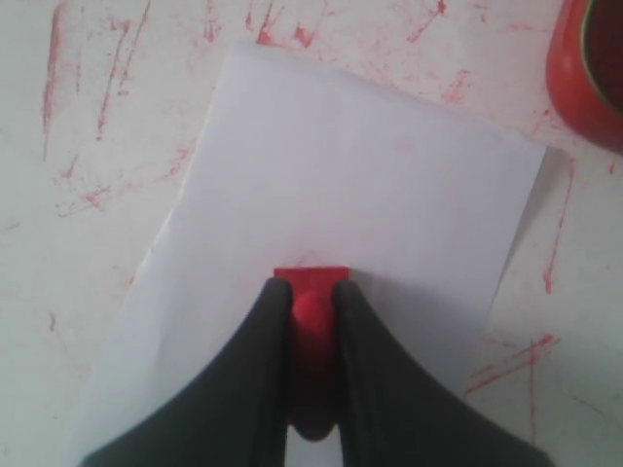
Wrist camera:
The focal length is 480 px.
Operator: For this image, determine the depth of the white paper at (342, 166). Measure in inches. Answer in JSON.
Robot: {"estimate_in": 5.6}
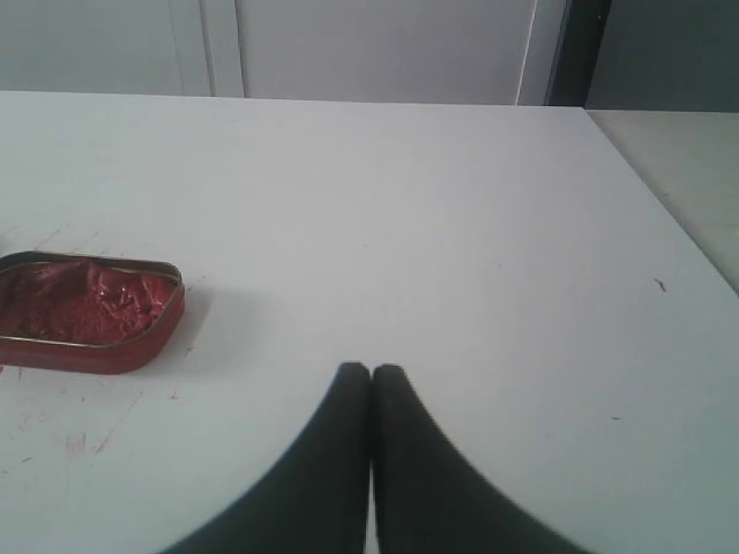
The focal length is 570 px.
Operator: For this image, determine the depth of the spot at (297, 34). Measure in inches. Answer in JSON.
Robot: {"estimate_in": 33.9}
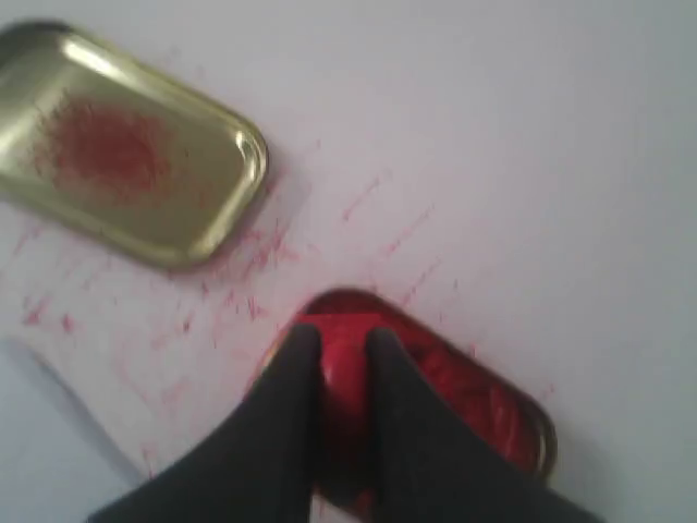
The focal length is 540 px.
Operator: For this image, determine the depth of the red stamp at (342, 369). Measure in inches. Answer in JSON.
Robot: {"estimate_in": 4.1}
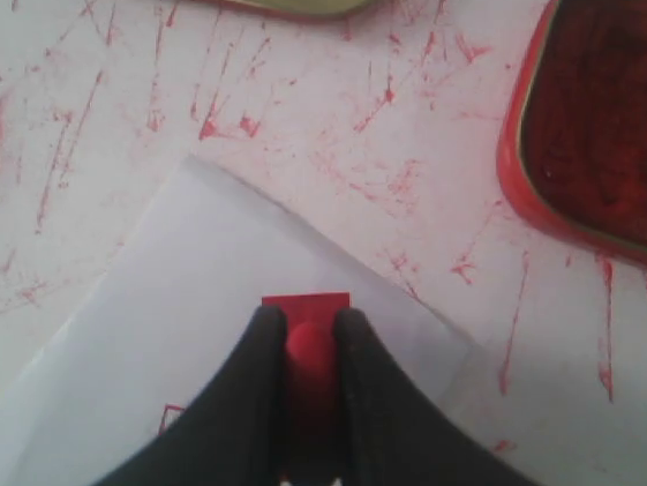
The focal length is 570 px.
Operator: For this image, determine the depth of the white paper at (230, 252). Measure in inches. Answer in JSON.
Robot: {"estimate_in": 7.1}
